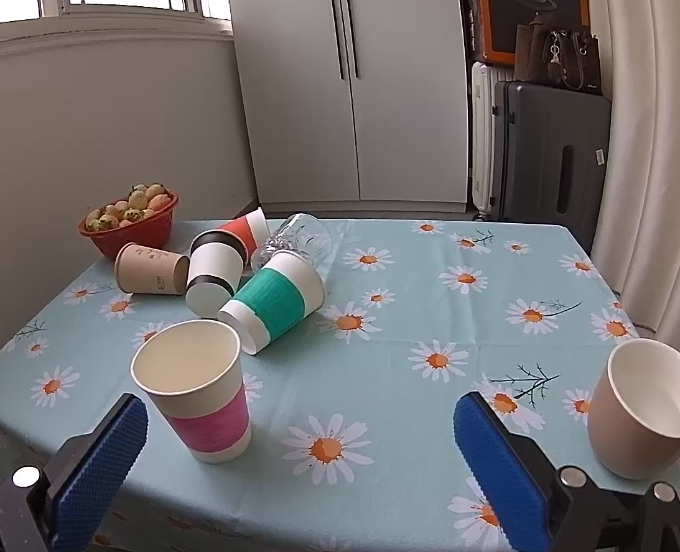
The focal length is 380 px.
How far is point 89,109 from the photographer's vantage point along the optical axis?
0.776m

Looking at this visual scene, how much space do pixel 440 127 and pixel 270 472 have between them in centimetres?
158.6

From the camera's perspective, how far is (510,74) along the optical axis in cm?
114.7

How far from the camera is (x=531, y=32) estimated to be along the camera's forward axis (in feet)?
3.047

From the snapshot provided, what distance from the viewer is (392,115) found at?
1542 millimetres

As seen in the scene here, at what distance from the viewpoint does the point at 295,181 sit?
70.03 inches

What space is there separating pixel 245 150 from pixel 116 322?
4.873 feet

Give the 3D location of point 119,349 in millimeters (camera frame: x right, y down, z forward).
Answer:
(-245, 81, 371)

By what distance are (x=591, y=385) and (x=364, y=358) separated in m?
0.220

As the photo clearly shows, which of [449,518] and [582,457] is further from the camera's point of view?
[582,457]

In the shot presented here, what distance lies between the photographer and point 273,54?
57.78 inches

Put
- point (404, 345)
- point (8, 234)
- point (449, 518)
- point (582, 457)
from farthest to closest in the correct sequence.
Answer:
point (8, 234), point (404, 345), point (582, 457), point (449, 518)

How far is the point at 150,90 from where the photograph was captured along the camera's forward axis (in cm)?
101.7

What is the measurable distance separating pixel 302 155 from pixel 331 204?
0.894ft

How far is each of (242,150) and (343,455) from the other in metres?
1.683

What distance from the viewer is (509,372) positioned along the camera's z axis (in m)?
0.313

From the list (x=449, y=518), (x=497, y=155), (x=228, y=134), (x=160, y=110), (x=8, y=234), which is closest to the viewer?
(x=449, y=518)

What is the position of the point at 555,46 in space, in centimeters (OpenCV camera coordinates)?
(69.0, -71.3, 89.0)

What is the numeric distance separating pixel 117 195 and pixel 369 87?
1105 mm

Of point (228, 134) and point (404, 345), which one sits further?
point (228, 134)

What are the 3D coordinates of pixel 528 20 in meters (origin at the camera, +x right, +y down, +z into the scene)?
(0.685, -0.890, 0.994)

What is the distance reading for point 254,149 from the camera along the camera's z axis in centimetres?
171.9

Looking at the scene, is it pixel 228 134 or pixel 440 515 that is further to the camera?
pixel 228 134
